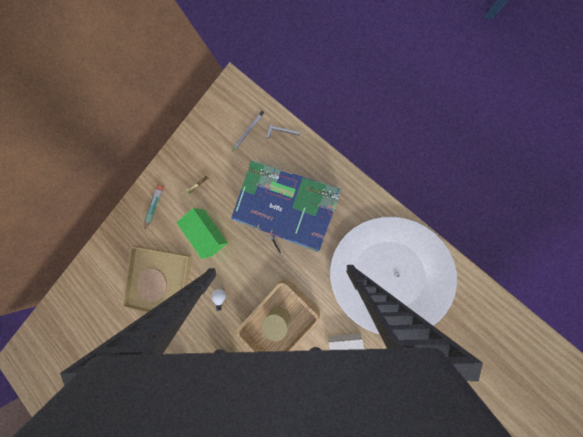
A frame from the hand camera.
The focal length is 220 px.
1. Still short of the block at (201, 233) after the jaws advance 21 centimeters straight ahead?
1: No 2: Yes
2
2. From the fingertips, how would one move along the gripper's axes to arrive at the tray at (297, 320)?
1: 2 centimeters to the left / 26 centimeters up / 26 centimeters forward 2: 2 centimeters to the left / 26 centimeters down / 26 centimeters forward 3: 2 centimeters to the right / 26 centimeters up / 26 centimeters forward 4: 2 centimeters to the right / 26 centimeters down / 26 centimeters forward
4
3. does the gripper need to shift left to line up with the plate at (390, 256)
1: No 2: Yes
1
